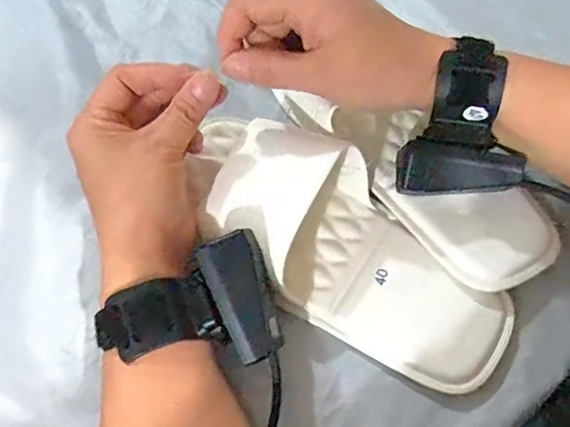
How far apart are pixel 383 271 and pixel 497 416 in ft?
0.340

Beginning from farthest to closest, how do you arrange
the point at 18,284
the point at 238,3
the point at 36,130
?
the point at 36,130
the point at 18,284
the point at 238,3

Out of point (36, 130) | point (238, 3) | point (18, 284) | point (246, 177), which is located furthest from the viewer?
point (36, 130)

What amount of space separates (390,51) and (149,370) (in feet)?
0.693

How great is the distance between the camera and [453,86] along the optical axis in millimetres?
319

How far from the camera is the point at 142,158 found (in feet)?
1.079

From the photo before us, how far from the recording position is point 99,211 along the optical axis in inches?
12.71

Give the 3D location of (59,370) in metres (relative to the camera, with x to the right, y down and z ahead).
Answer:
(-0.142, 0.099, 0.365)

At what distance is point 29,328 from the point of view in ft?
1.229

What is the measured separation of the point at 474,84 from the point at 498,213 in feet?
0.282

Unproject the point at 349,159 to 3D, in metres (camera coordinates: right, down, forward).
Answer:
(0.040, -0.033, 0.361)

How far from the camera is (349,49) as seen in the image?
0.317 meters

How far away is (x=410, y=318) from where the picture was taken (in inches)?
13.41

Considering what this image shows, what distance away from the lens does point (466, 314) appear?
34.0cm

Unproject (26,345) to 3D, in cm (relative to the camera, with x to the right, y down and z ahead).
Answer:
(-16.4, 8.4, 36.8)

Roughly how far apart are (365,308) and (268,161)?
10.6 centimetres

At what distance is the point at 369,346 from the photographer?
0.339 m

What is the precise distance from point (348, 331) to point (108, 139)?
7.02 inches

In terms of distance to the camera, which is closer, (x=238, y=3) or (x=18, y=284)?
(x=238, y=3)

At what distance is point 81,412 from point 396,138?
0.267 m

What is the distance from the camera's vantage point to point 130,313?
0.984ft

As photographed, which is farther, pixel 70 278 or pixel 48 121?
pixel 48 121

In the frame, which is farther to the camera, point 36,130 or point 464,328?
point 36,130
